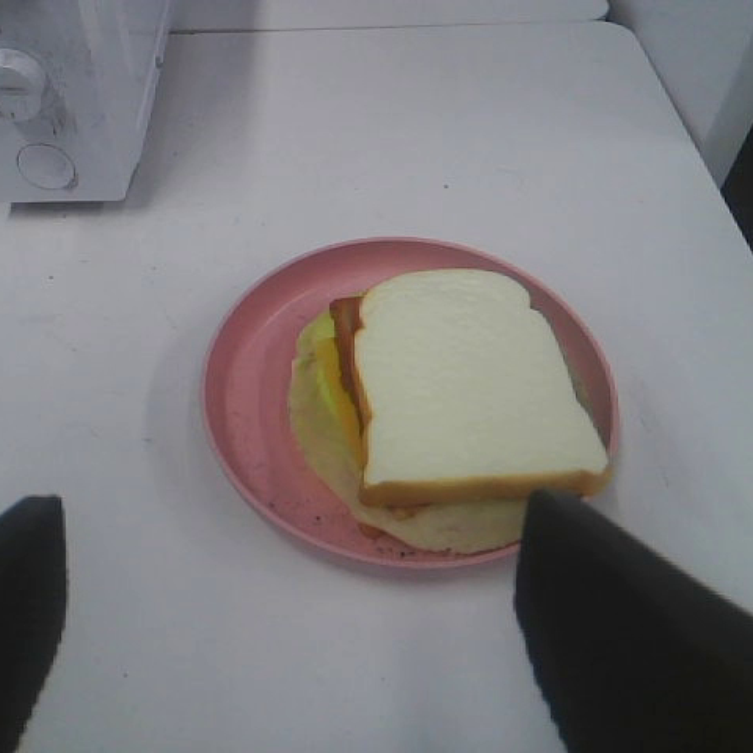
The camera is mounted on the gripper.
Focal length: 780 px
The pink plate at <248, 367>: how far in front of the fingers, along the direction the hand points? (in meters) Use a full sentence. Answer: The fingertips would come level with the pink plate at <248, 367> after a forward move of 0.305 m.
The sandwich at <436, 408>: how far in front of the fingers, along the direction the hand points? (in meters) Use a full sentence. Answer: The fingertips would come level with the sandwich at <436, 408> after a forward move of 0.227 m.
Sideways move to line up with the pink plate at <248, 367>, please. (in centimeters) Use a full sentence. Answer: The lateral move that lines the hand up with the pink plate at <248, 367> is 1.8 cm left.
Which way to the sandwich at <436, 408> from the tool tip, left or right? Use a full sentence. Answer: To bring the tool in line with the sandwich at <436, 408>, nudge it right.
